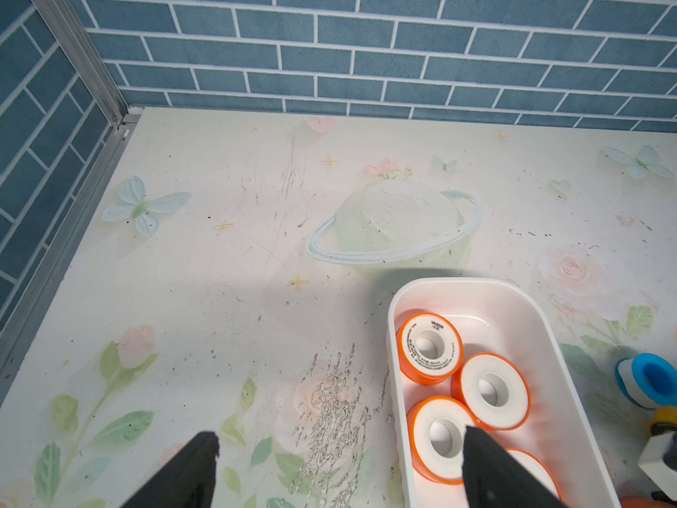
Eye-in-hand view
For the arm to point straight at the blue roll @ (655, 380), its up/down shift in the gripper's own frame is 0.16 m down.
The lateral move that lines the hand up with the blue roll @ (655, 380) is 0.36 m right.
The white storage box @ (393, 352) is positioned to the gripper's right.
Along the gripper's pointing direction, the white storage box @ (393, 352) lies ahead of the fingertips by 0.15 m.
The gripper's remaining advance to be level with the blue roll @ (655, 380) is 0.17 m.
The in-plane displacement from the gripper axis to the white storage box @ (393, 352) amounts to 0.05 m right and 0.10 m down.
